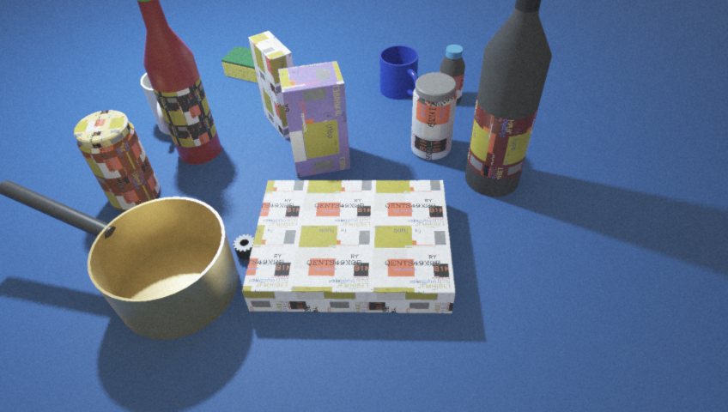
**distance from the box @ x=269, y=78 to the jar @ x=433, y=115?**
Roughly 29 centimeters

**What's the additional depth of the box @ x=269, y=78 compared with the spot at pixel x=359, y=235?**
Roughly 16 centimeters

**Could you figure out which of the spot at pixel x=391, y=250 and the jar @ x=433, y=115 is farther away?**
The jar @ x=433, y=115

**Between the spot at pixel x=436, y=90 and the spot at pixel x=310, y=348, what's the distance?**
Roughly 43 centimeters

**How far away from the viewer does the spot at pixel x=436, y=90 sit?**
Roughly 79 centimeters

